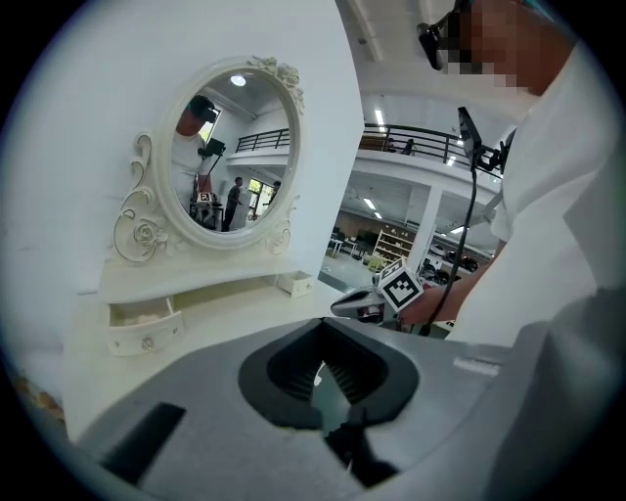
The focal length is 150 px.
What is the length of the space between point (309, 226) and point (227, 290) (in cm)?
60.2

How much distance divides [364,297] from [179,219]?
1.720ft

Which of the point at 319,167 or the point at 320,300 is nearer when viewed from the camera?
the point at 320,300

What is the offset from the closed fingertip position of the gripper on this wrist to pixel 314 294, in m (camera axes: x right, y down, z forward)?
(-0.012, 0.162, 0.589)

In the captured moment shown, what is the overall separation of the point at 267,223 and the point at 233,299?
330 millimetres

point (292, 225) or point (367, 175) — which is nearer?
point (292, 225)

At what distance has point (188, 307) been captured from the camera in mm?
330

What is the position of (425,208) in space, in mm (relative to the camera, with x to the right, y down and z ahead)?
(2117, -784, 2388)

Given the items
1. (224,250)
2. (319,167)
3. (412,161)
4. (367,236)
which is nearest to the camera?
(224,250)

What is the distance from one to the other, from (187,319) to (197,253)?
208 mm

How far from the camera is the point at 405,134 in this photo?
8.761 feet

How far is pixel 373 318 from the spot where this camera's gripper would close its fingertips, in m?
0.236

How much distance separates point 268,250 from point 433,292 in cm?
64.3

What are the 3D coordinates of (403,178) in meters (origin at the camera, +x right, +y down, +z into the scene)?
(1.790, -1.450, 2.571)

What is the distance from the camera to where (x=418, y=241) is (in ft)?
8.311

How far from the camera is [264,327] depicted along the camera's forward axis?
1.291ft

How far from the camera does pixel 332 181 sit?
97.0 centimetres

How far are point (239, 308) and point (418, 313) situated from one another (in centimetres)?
49.0

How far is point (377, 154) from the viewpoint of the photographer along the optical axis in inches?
107.04

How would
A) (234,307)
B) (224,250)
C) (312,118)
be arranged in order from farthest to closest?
(312,118) → (224,250) → (234,307)

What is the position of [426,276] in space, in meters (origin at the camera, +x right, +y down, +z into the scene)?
(2.279, 0.546, 2.575)

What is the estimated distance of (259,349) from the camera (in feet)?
0.211

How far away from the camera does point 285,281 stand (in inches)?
24.19

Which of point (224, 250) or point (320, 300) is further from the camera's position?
point (320, 300)

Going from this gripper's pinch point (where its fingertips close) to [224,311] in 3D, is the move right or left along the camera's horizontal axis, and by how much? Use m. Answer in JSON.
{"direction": "left", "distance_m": 0.282}

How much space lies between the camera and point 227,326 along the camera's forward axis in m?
0.341

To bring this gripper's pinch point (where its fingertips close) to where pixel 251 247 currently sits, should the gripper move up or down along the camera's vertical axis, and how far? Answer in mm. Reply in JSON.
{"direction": "up", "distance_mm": 65}
